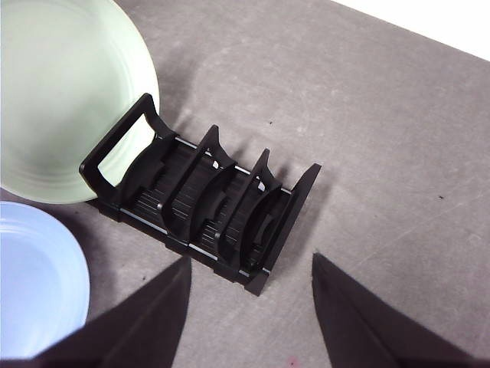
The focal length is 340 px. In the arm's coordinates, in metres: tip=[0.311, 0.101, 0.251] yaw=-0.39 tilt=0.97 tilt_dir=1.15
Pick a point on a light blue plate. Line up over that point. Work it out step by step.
Light blue plate: pixel (44, 291)
Going straight down, the gripper lands at: (236, 358)
Error right in the image ≈ -0.173 m
Error up in the image ≈ 0.048 m
Image right, in the arm's axes = (cos(yaw), sin(yaw)) = (cos(-0.39), sin(-0.39)) = (0.925, -0.380)
Image up, in the arm's axes = (-sin(yaw), cos(yaw)) = (0.380, 0.925)
Move = error right × image right + error up × image up = -0.173 × (0.925, -0.380) + 0.048 × (0.380, 0.925) = (-0.142, 0.110) m
New position = tip + move = (0.311, 0.101) + (-0.142, 0.110) = (0.169, 0.211) m
Length of the move = √((-0.142)² + 0.110²) = 0.180 m
Lined up before moving (within 0.02 m)? 0.180 ≥ 0.02, so no
